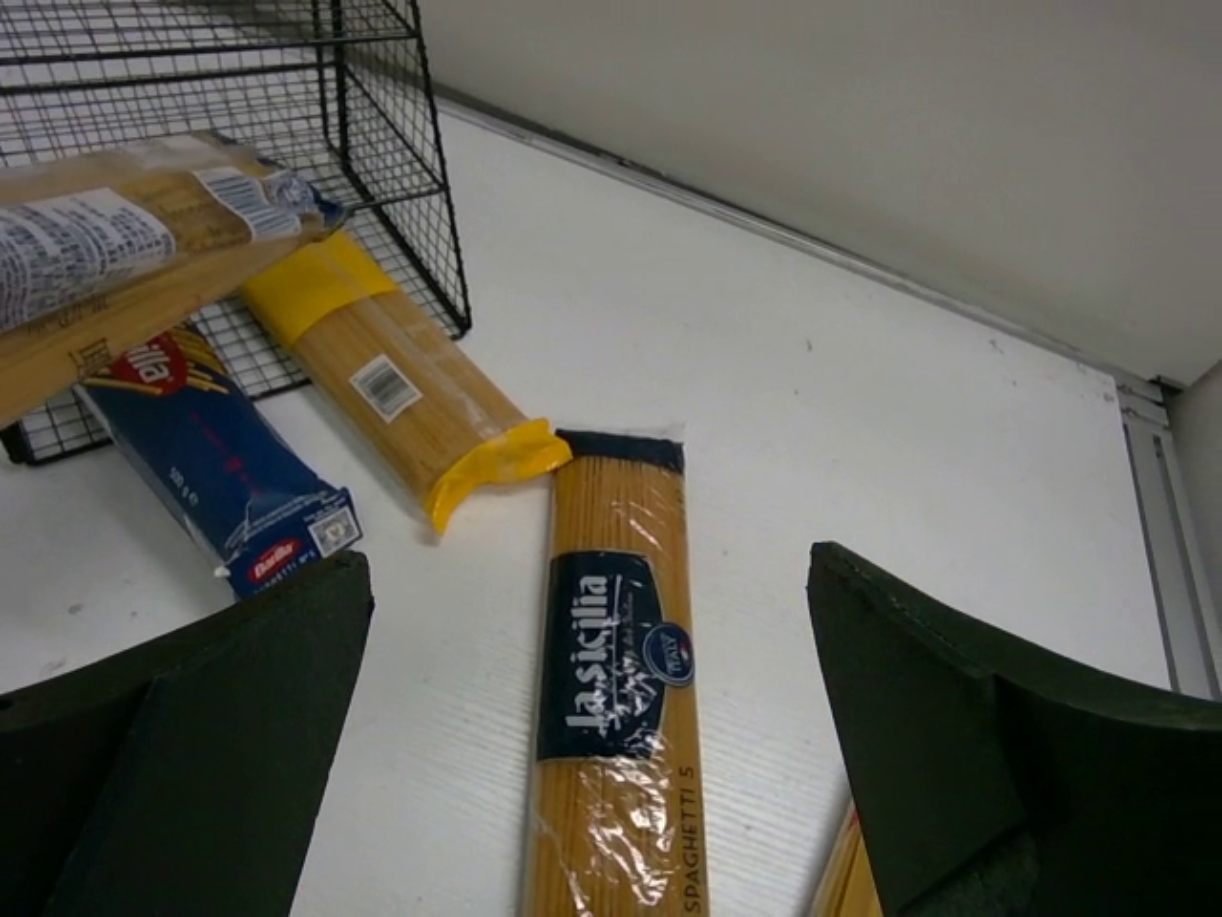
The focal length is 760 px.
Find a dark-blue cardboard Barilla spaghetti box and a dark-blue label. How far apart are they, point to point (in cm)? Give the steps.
Dark-blue cardboard Barilla spaghetti box: at (180, 419), depth ≈ 34.7 cm
Dark-blue label: at (613, 658), depth ≈ 34.9 cm
Difference across the image ≈ 22.9 cm
Depth difference = 34.9 - 34.7 = 0.2 cm
Straight-line distance = √(difference across the image² + depth difference²) = √(22.9² + 0.2²) = 22.9 cm
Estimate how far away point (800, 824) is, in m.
0.35
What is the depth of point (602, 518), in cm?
39.7
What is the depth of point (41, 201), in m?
0.22
